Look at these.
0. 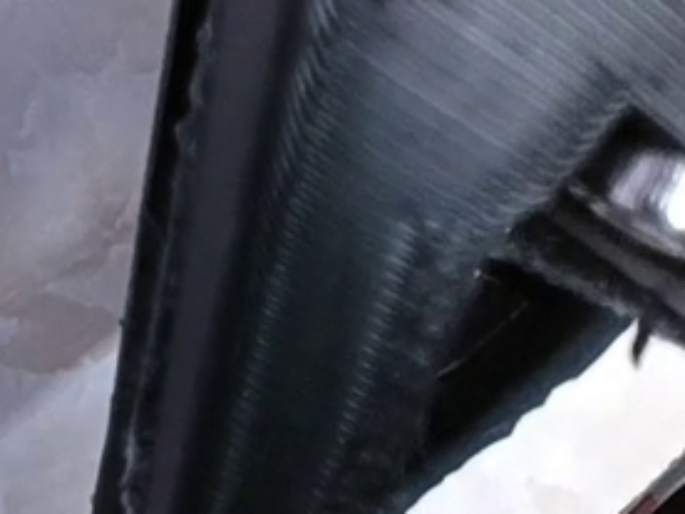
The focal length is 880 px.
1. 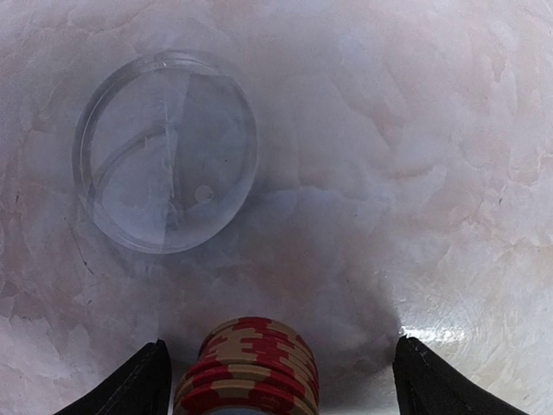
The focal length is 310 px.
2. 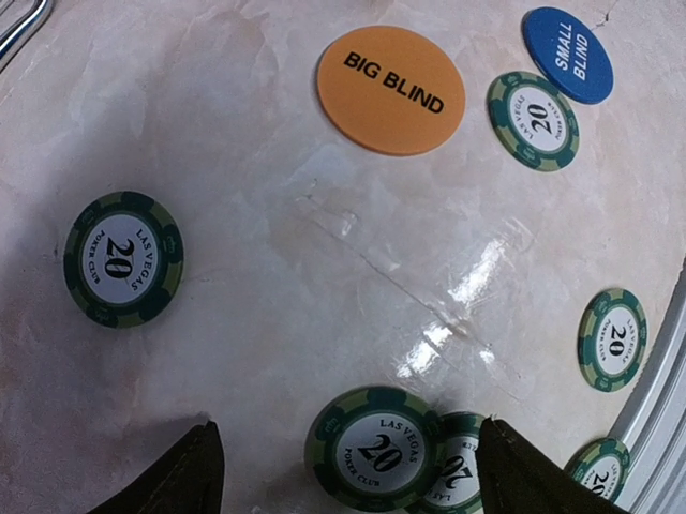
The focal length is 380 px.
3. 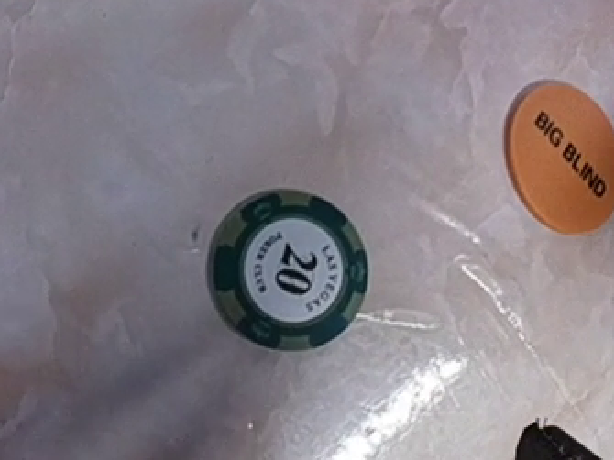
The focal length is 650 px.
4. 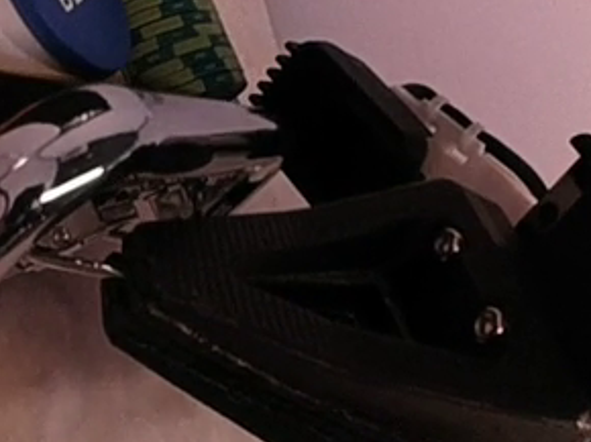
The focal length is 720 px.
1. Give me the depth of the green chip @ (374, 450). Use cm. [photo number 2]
Looks like 10.1 cm.
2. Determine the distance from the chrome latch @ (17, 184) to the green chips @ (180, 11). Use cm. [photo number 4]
6.5 cm or so.
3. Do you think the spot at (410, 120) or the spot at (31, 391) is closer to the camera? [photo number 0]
The nearer one is the spot at (410, 120).
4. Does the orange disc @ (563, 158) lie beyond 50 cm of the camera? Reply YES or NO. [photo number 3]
NO
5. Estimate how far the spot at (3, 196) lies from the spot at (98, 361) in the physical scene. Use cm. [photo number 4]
Around 12.6 cm.
